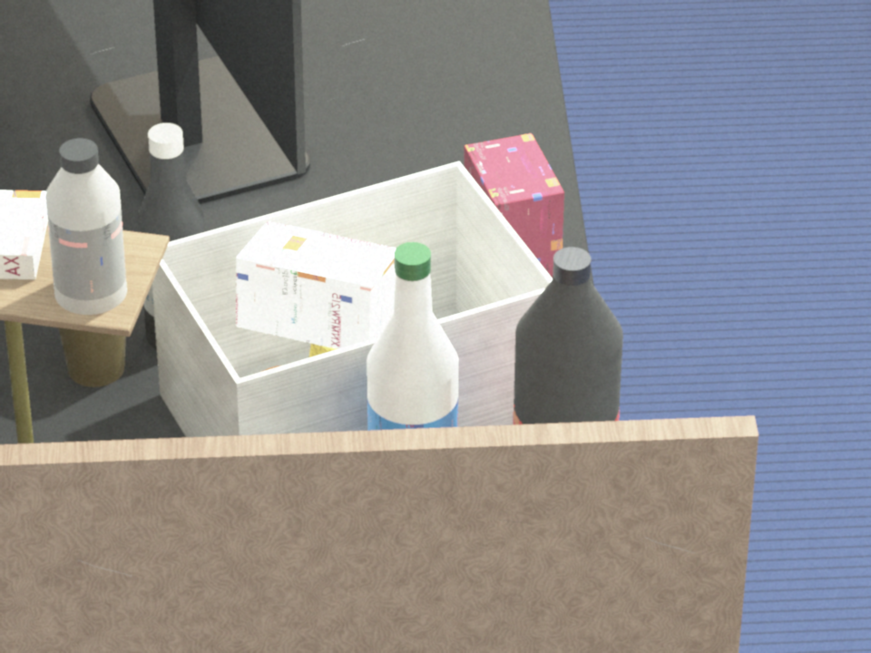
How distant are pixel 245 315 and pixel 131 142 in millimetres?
468

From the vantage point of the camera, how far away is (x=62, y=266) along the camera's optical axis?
8.304 ft

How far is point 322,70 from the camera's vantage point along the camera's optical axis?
325.8 cm

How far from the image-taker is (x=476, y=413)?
2.76m

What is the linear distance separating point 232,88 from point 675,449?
1256mm

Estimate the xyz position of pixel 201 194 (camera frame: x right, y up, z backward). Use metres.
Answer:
(-0.229, 0.129, -3.078)

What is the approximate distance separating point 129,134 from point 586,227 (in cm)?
141.5

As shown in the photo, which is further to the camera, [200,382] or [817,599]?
[817,599]

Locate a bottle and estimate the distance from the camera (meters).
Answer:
(85,232), 2.502 meters

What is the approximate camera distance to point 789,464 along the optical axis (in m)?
4.08

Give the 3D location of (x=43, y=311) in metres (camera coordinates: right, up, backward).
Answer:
(-0.319, 0.012, -2.559)

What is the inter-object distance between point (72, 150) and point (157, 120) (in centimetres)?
69.1

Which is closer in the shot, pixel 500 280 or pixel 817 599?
pixel 500 280

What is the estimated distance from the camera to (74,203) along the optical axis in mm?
2490

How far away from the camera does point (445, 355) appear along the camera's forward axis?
8.501 feet

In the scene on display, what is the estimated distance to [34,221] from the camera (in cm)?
260.6

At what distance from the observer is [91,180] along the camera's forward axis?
248.9 centimetres

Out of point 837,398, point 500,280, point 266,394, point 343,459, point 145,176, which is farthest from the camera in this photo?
point 837,398
